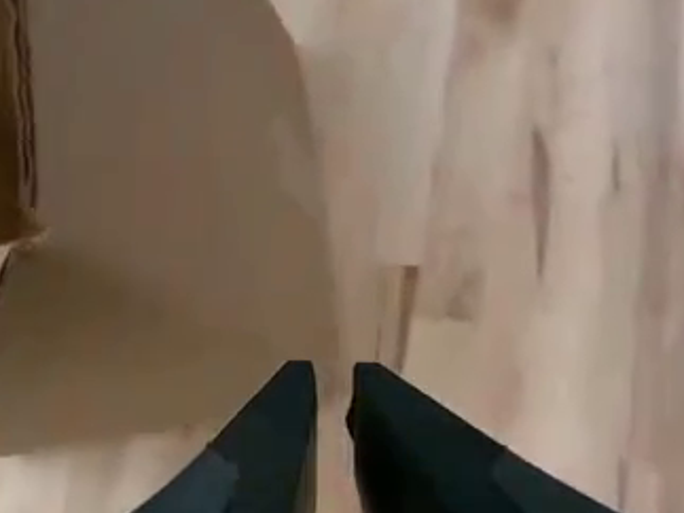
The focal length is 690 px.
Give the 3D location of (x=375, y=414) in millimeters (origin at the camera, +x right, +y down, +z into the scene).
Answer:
(4, 20, 87)

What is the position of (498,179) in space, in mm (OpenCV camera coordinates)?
(93, -46, 425)

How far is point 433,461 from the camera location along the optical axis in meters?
0.07

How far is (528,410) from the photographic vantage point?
37.7 centimetres

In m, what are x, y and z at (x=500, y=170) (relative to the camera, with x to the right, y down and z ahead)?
(0.094, -0.051, 0.426)

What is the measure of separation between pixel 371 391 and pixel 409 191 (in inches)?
13.92

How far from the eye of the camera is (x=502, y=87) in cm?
44.4

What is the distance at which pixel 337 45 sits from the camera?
19.43 inches

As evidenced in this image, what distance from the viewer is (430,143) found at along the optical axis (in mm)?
446

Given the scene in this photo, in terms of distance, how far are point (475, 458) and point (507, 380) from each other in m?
0.33

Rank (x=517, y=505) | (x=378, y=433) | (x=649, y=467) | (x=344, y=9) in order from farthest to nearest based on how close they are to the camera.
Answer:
(x=344, y=9) → (x=649, y=467) → (x=378, y=433) → (x=517, y=505)

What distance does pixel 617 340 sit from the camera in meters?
0.38

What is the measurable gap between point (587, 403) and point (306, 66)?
292 millimetres

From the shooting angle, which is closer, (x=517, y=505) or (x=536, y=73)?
(x=517, y=505)

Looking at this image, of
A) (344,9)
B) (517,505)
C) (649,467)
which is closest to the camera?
(517,505)

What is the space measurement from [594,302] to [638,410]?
0.198ft

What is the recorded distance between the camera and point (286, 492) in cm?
6.4

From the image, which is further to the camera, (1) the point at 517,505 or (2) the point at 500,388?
(2) the point at 500,388

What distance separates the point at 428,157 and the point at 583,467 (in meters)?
0.20

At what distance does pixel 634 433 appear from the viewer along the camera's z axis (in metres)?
0.36

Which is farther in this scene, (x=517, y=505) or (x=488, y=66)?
(x=488, y=66)

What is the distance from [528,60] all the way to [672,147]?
0.333 feet

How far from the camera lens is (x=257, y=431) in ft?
0.25
